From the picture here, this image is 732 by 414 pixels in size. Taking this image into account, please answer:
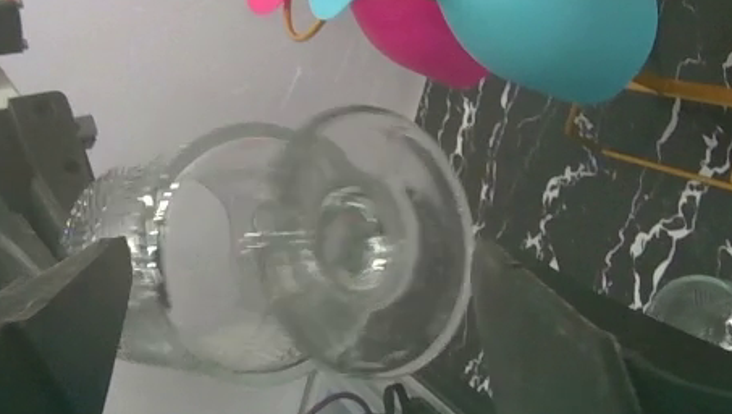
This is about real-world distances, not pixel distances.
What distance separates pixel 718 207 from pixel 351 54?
48.3 cm

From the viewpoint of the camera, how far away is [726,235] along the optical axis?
0.515 metres

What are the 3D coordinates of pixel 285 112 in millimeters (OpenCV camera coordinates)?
(-101, -116, 851)

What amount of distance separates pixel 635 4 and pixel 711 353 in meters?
0.321

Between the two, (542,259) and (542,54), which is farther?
(542,259)

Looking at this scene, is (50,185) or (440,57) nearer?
(50,185)

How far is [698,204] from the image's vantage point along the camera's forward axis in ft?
1.757

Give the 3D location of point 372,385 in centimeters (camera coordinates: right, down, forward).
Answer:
(0.5, 20.8, 84.0)

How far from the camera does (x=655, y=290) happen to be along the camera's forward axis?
554mm

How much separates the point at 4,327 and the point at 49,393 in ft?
0.053

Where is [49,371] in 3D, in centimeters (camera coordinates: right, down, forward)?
(-4.6, 2.4, 10.0)

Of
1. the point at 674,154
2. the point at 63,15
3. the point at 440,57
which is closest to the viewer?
the point at 440,57

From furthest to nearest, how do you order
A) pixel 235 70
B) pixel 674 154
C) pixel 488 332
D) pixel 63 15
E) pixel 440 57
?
pixel 235 70
pixel 63 15
pixel 674 154
pixel 440 57
pixel 488 332

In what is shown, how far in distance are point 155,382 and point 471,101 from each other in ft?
1.665

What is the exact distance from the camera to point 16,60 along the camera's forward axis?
0.692 meters

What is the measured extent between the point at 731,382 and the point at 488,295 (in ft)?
0.217

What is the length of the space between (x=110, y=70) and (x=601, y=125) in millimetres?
503

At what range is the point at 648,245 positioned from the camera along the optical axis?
56.6cm

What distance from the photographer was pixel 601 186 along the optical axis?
61.2cm

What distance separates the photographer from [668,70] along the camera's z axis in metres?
0.576

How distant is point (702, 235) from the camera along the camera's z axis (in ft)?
1.739

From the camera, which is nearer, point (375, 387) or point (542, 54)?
point (542, 54)

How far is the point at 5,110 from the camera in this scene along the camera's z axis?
0.261m
